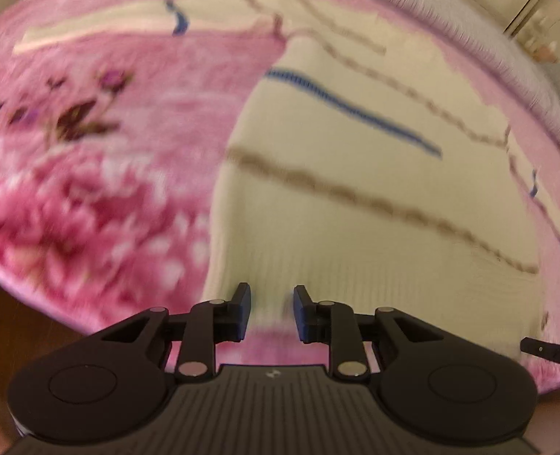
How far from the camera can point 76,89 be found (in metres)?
0.180

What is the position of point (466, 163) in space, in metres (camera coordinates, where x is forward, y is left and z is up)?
(0.294, -0.253, 0.086)

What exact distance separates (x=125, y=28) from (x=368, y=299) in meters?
0.412

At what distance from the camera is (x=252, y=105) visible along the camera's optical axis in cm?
20.6

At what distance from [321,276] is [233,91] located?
0.609ft

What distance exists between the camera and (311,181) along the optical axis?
0.197 m

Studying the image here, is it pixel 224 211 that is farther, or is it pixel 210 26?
pixel 210 26

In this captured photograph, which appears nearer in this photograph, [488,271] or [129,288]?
[129,288]

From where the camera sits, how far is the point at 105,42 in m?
0.217

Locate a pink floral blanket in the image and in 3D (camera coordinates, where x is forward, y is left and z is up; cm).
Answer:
[96,174], at (16.0, 13.3, 3.8)

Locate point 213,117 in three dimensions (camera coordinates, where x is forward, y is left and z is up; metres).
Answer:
(0.211, 0.056, 0.093)

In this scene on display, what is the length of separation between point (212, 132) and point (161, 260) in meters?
0.109

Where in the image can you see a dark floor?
(8, 321)

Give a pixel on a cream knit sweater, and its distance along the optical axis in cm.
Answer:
[351,218], 19.5 cm

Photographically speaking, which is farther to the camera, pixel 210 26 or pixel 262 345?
pixel 210 26

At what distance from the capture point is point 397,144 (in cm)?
25.2

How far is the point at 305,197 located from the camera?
0.622ft

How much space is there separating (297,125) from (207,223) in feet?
0.365

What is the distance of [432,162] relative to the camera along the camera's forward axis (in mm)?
262

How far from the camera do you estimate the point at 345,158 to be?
0.714 ft
